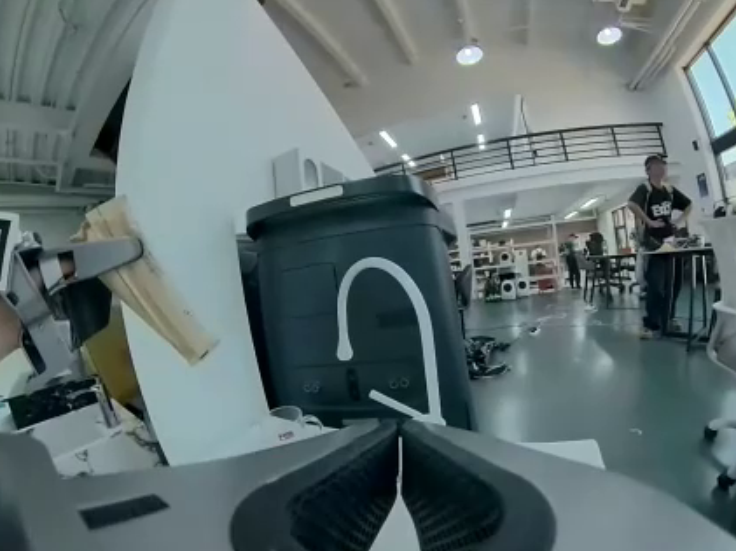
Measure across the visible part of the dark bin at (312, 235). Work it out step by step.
True size ≈ 52.2 cm
Opposite edges: (263, 320), (456, 299)
Size in pixels = sqrt((456 - 263)^2 + (320 - 299)^2) = 194 px
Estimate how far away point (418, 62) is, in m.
4.615
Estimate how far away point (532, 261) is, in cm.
456.1
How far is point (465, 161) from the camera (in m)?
5.106
